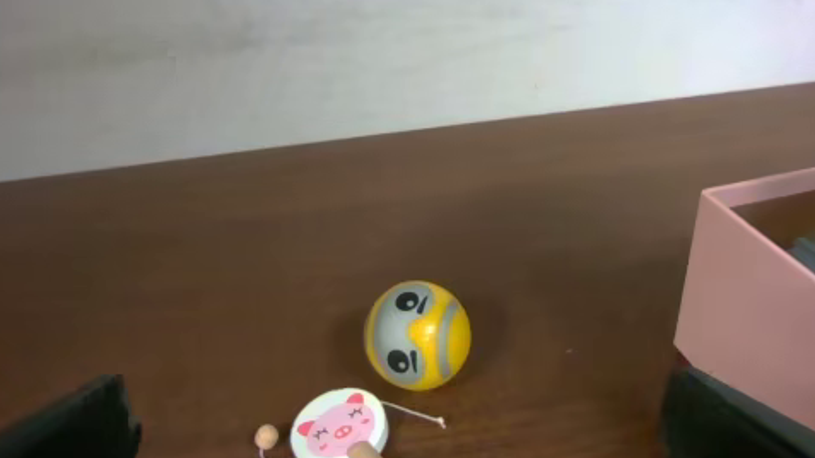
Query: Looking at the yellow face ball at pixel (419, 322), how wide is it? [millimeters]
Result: 55 millimeters
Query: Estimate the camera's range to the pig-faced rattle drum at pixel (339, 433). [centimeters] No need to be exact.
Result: 28 centimeters
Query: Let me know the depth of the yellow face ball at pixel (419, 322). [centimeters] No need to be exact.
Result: 28 centimeters
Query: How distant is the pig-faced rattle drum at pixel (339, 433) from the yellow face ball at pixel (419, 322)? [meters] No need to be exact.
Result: 0.07 meters
